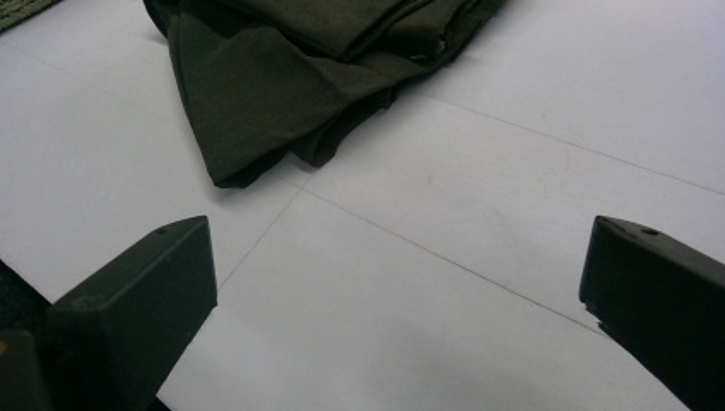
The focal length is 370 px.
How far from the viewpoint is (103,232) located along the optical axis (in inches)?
7.49

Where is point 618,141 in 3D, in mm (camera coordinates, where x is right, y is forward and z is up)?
(136, 195, 34)

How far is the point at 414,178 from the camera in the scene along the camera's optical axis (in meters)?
0.19

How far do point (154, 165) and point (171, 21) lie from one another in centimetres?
10.9

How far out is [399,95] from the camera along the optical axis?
0.23 metres

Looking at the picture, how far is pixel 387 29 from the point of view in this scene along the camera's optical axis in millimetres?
207

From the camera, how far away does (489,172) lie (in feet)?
0.63

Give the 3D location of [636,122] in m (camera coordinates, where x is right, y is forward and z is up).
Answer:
(0.150, 0.201, 0.045)

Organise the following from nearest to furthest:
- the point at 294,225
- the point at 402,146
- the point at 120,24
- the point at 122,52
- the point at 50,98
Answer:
the point at 294,225
the point at 402,146
the point at 50,98
the point at 122,52
the point at 120,24

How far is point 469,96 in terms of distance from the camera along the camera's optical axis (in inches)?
8.74

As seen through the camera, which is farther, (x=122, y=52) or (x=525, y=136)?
(x=122, y=52)

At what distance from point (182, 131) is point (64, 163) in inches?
2.78

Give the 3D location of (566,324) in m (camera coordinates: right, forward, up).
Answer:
(0.082, 0.147, -0.048)

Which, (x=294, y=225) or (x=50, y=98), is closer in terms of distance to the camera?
(x=294, y=225)

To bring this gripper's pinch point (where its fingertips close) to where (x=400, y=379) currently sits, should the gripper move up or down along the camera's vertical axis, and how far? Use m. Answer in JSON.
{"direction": "down", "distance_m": 0.060}

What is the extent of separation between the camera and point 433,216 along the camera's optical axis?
0.18 m

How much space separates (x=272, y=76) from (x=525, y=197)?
0.15m

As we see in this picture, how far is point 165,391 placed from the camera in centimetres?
14.6

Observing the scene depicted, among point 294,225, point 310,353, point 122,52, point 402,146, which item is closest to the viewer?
point 310,353

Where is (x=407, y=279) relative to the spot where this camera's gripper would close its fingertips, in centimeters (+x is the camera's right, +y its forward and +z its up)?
(1.1, 5.0, -2.6)

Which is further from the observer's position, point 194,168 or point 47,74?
point 47,74

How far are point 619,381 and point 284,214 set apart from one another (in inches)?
6.09

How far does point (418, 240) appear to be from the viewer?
0.17 meters

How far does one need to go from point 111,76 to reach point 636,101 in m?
0.34

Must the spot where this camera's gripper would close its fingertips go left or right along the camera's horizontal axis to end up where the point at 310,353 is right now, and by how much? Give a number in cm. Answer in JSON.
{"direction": "left", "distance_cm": 3.0}

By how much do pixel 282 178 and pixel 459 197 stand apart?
92 mm

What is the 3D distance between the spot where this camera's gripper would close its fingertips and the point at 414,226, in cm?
6.7
